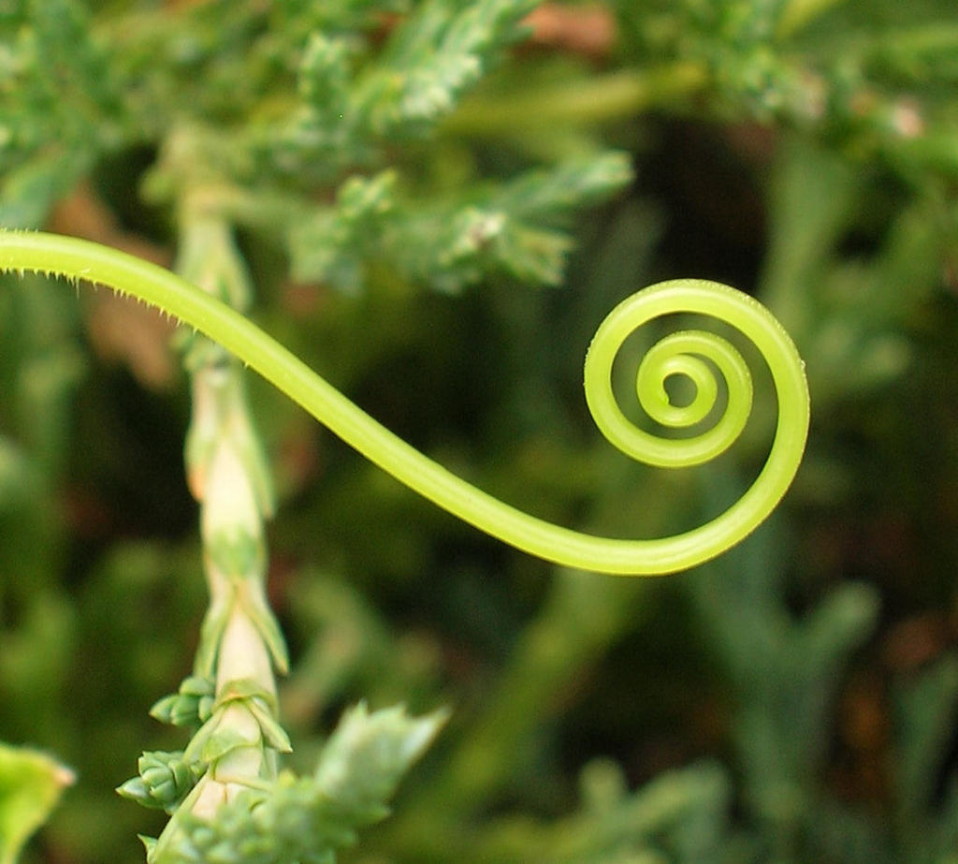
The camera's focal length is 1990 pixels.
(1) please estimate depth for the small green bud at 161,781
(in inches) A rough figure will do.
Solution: 4 inches from the camera.
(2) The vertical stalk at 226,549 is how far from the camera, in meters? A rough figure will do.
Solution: Depth: 0.11 meters.
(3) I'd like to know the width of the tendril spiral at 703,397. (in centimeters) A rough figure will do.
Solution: Close to 1 centimeter.
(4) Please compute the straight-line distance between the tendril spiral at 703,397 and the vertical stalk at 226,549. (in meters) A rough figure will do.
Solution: About 0.03 meters.
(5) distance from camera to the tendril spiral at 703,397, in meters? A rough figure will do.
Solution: The camera is 0.10 meters from the tendril spiral at 703,397.
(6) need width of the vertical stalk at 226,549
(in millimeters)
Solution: Approximately 3 millimeters.
